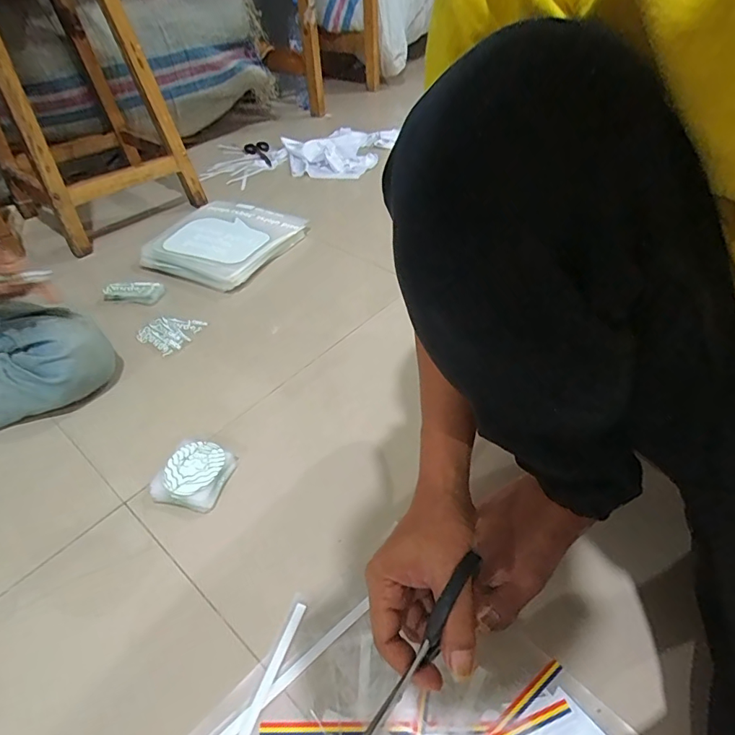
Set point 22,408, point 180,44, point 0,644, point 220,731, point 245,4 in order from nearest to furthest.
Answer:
point 220,731 → point 0,644 → point 22,408 → point 180,44 → point 245,4

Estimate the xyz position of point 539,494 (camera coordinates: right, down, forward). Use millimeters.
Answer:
(185, 136, 494)

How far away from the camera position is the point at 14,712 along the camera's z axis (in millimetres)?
408

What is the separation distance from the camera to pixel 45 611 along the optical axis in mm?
470

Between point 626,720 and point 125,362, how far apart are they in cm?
76.7

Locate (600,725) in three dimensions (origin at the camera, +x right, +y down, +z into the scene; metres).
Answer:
(0.201, 0.309, 0.397)

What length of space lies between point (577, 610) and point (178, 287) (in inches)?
31.23

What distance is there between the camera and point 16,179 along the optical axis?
0.968 meters

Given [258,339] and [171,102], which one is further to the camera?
[171,102]

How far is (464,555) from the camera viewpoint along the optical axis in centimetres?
33.9

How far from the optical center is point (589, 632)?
1.479ft

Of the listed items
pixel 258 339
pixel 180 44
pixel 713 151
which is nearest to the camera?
pixel 713 151

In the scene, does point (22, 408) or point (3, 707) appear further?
point (22, 408)

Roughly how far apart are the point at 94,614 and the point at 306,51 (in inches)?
61.24

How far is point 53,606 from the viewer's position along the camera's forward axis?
0.474 metres

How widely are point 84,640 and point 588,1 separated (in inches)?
24.25

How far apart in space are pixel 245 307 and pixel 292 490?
1.322ft

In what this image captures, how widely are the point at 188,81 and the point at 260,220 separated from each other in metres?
0.551

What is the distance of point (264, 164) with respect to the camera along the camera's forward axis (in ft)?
4.209

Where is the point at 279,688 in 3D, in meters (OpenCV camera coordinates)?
(-0.081, 0.295, 0.422)

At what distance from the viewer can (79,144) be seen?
1.089 m

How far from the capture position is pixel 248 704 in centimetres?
41.5

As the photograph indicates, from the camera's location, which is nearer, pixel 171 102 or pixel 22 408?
pixel 22 408
